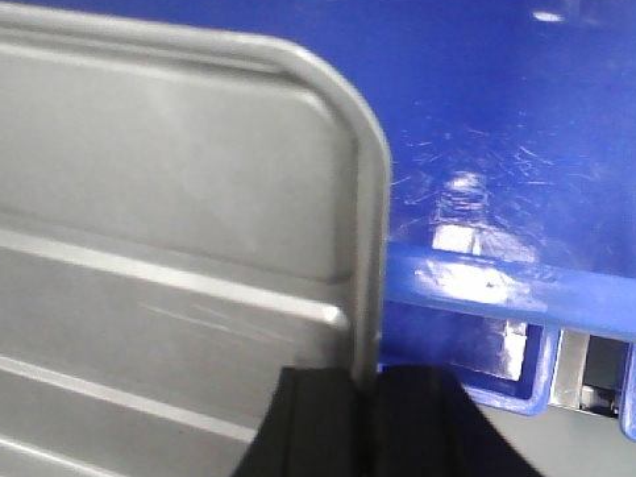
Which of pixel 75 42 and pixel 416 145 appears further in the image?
pixel 416 145

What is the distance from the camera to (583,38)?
1.169ft

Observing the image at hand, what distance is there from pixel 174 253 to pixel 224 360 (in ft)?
0.080

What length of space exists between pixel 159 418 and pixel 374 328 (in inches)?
2.40

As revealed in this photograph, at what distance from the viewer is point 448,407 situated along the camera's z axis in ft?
0.316

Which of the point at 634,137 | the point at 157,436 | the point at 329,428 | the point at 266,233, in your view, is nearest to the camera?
the point at 329,428

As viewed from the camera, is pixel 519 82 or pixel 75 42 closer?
pixel 75 42

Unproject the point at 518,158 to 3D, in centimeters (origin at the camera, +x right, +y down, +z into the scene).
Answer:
(10.8, -4.3, 34.6)

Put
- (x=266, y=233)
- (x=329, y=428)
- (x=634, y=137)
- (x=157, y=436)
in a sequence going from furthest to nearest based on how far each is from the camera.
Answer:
(x=634, y=137)
(x=157, y=436)
(x=266, y=233)
(x=329, y=428)

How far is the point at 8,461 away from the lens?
171 millimetres

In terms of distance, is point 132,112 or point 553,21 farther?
point 553,21

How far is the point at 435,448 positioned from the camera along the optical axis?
0.286 ft

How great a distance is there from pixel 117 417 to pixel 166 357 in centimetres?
2.4

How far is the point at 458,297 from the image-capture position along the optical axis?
0.184 m

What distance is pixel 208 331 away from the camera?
0.132 m

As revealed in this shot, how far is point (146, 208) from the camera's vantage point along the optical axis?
0.411 feet

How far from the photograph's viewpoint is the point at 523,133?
1.142 feet

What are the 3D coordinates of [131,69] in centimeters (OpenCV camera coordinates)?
(-3.1, -2.8, 11.0)

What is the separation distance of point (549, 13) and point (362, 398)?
0.326 m

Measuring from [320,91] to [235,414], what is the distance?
74 mm

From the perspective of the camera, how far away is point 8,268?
147 mm

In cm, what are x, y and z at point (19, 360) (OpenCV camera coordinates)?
(-7.0, 2.9, 15.8)

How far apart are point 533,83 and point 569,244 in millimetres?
92
